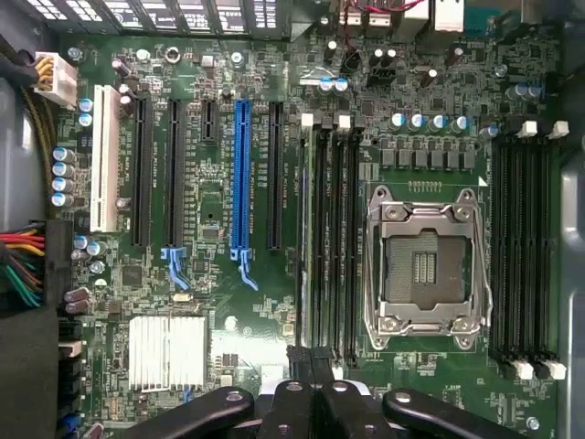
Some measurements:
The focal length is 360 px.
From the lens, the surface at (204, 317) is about 22 cm away.
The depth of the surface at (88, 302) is 22 cm.
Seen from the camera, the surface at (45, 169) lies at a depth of 22 cm.
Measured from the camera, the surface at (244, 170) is 22 cm away.
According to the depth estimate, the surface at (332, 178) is 23 cm from the camera.
